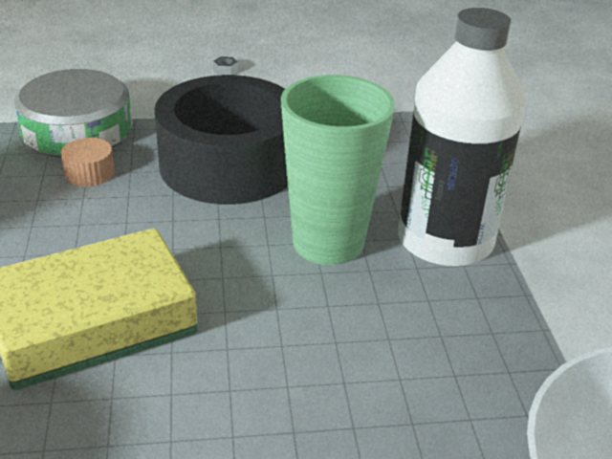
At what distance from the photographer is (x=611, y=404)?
43.0cm

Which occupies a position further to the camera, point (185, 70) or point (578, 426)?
point (185, 70)

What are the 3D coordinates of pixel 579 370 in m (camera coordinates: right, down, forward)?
(0.139, 0.072, 0.424)

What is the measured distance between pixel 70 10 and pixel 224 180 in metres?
0.374

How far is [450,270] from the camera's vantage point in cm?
53.4

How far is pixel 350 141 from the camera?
1.536 ft

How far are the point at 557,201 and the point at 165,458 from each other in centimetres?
34.2

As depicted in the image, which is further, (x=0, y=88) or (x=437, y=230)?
(x=0, y=88)

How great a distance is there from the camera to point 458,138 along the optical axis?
1.581 ft

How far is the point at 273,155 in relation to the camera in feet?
1.880

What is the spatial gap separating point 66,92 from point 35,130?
1.64 inches

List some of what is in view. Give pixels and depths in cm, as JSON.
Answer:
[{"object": "cap", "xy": [88, 162], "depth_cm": 58.3}, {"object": "can", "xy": [73, 109], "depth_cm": 61.0}, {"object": "sponge", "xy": [92, 307], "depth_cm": 44.8}]

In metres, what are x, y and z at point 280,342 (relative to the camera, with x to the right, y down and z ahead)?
(-0.014, 0.065, 0.476)

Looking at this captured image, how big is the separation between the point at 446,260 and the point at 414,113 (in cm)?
9.8

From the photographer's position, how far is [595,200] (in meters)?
0.604

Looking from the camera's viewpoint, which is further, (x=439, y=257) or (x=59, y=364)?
(x=439, y=257)

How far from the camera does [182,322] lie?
0.468m

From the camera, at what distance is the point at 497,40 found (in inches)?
18.28
